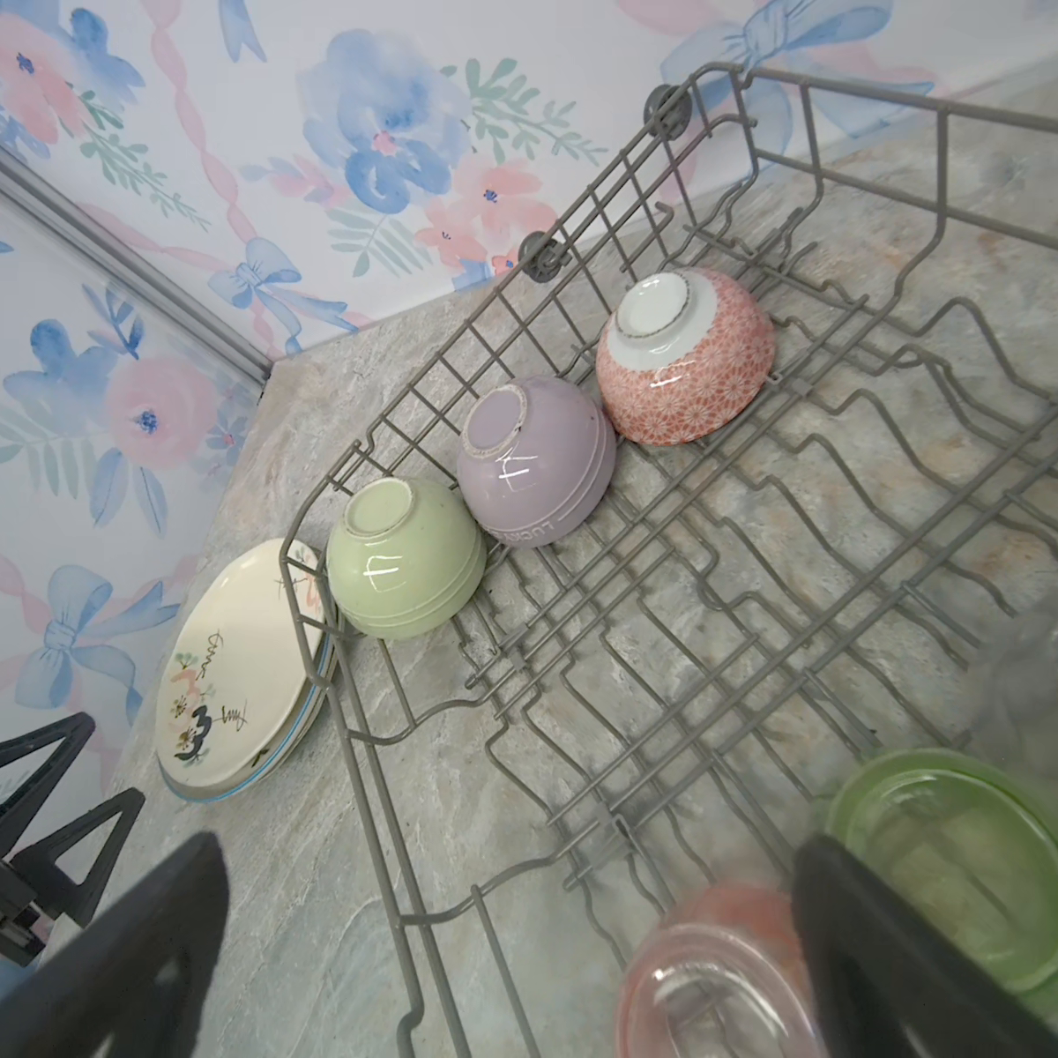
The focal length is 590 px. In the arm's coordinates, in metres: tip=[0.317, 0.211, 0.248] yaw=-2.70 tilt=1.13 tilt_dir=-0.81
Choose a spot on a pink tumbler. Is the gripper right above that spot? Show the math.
Pink tumbler: pixel (708, 971)
Where the gripper would land: (789, 905)
Error right in the image ≈ -0.012 m
Error up in the image ≈ -0.019 m
Image right, in the arm's axes = (cos(yaw), sin(yaw)) = (cos(-2.70), sin(-2.70)) = (-0.904, -0.427)
Image up, in the arm's axes = (-sin(yaw), cos(yaw)) = (0.427, -0.904)
Move = error right × image right + error up × image up = -0.012 × (-0.904, -0.427) + (-0.019) × (0.427, -0.904) = (0.003, 0.022) m
New position = tip + move = (0.317, 0.211) + (0.003, 0.022) = (0.320, 0.233) m
Distance to move = √(0.003² + 0.022²) = 0.022 m
Lined up (within 0.02 m)? 0.022 ≥ 0.02, so no
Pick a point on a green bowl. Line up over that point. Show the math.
Green bowl: pixel (402, 559)
Where the gripper would land: (789, 905)
Error right in the image ≈ -0.175 m
Error up in the image ≈ 0.179 m
Image right, in the arm's axes = (cos(yaw), sin(yaw)) = (cos(-2.70), sin(-2.70)) = (-0.904, -0.427)
Image up, in the arm's axes = (-sin(yaw), cos(yaw)) = (0.427, -0.904)
Move = error right × image right + error up × image up = -0.175 × (-0.904, -0.427) + 0.179 × (0.427, -0.904) = (0.235, -0.087) m
New position = tip + move = (0.317, 0.211) + (0.235, -0.087) = (0.552, 0.124) m
Distance to move = √(0.235² + (-0.087)²) = 0.251 m
Lined up before the move (within 0.02 m)? 0.251 ≥ 0.02, so no
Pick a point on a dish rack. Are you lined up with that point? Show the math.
Dish rack: pixel (717, 550)
Where the gripper would land: (789, 905)
Error right in the image ≈ 0.001 m
Error up in the image ≈ 0.166 m
Image right, in the arm's axes = (cos(yaw), sin(yaw)) = (cos(-2.70), sin(-2.70)) = (-0.904, -0.427)
Image up, in the arm's axes = (-sin(yaw), cos(yaw)) = (0.427, -0.904)
Move = error right × image right + error up × image up = 0.001 × (-0.904, -0.427) + 0.166 × (0.427, -0.904) = (0.070, -0.150) m
New position = tip + move = (0.317, 0.211) + (0.070, -0.150) = (0.387, 0.061) m
Distance to move = √(0.070² + (-0.150)²) = 0.166 m
Lined up (within 0.02 m)? 0.166 ≥ 0.02, so no
